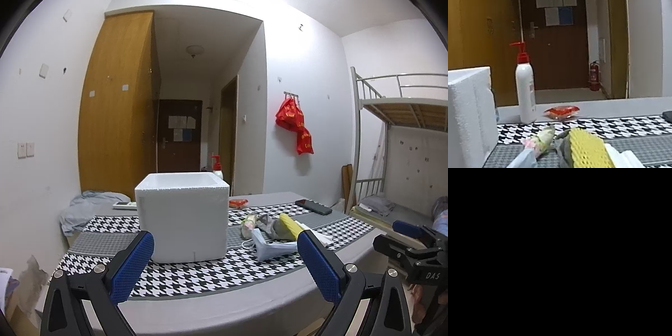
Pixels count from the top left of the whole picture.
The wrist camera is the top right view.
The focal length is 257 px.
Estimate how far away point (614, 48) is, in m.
2.95
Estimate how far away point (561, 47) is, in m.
4.08
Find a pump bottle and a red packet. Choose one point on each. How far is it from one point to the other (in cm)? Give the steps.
Pump bottle: at (526, 88), depth ≈ 61.4 cm
Red packet: at (561, 111), depth ≈ 64.2 cm
Difference in the image plane ≈ 10.4 cm
Depth difference = 64.2 − 61.4 = 2.8 cm
Total distance = √(difference in the image plane² + depth difference²) = √(10.4² + 2.8²) = 10.8 cm
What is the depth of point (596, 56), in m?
4.08
